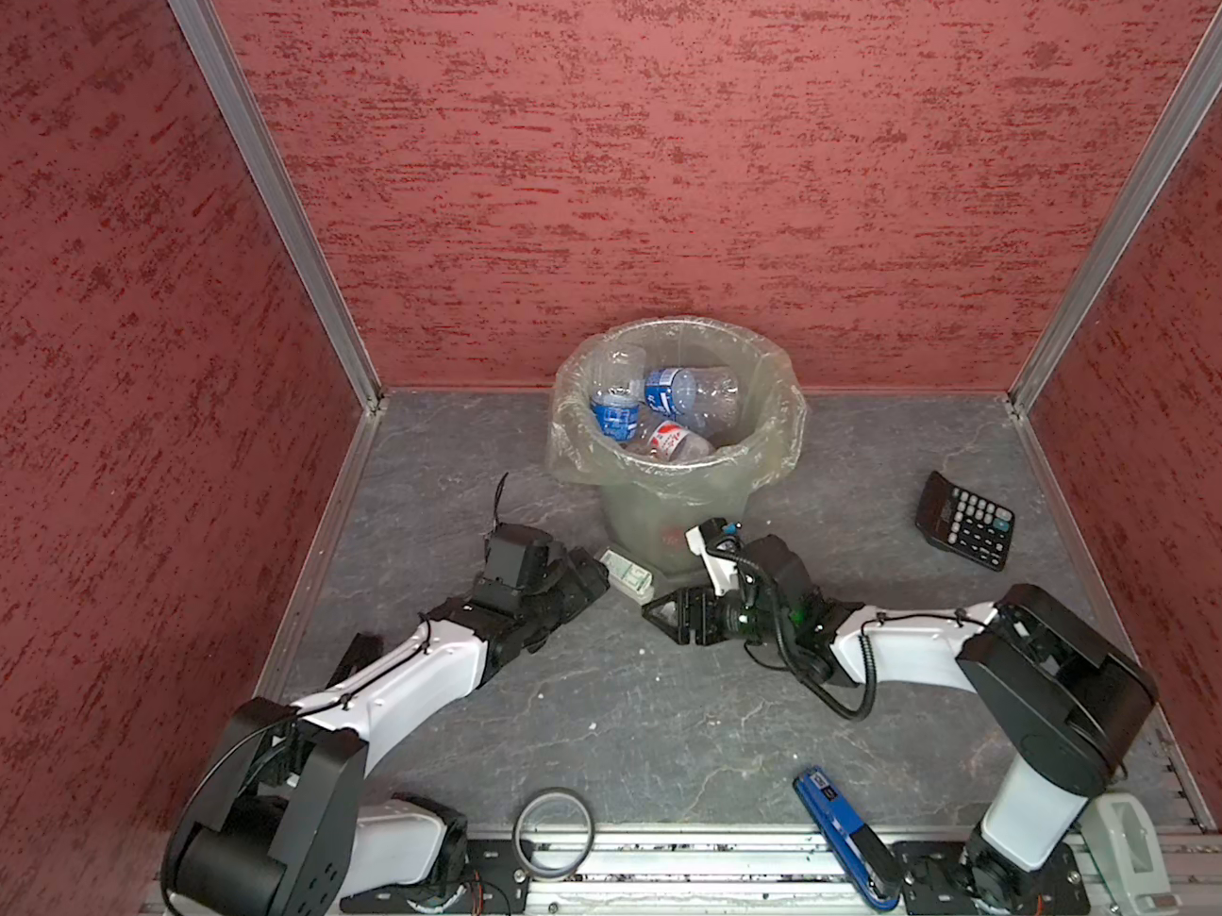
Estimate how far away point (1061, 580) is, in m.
1.011
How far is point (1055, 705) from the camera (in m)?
0.478
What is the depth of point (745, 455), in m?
0.786
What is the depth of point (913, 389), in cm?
126.9
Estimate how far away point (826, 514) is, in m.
1.080
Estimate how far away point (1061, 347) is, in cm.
115.7
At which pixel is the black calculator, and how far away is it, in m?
(984, 528), 1.039 m
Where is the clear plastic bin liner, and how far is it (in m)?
(762, 436), 0.801 m
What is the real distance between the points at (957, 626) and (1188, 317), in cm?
63.6
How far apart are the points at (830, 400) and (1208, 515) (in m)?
0.564
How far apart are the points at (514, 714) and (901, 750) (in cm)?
49.2
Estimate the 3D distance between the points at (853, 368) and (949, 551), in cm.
37.3
